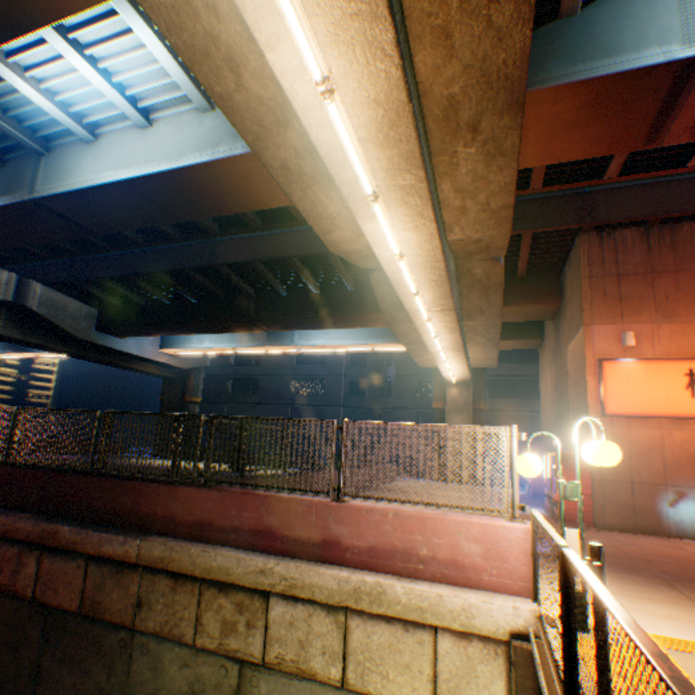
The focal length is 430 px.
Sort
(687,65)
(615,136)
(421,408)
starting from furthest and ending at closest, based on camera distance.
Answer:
(421,408)
(615,136)
(687,65)

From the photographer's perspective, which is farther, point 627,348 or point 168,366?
point 168,366

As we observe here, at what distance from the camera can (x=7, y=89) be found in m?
9.43

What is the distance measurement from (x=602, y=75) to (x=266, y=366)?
39.7 metres

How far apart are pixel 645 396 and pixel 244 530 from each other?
452 inches

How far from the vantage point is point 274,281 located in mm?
19650

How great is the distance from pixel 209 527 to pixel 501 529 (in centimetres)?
453

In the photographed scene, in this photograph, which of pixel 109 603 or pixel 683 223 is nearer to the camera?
pixel 109 603

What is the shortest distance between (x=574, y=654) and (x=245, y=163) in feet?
31.3

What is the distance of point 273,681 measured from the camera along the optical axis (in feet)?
19.2

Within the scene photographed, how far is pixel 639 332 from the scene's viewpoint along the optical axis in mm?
12946

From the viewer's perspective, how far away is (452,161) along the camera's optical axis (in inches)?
306

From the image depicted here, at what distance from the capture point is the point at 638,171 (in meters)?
11.8

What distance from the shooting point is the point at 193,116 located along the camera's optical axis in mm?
9653

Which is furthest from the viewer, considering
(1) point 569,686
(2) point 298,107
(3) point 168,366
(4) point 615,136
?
(3) point 168,366

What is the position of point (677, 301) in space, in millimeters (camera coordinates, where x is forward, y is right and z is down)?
(12861, 9315, -1275)

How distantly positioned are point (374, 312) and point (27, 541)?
1472 cm

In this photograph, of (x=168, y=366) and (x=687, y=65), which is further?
(x=168, y=366)

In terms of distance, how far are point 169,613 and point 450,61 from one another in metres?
9.06

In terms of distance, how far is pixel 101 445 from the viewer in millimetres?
8010

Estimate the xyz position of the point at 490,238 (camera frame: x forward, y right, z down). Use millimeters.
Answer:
(10739, 3436, -2619)

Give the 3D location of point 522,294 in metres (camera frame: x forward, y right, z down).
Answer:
(17.60, 6.90, -2.06)

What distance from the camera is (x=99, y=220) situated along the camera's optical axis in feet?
38.8
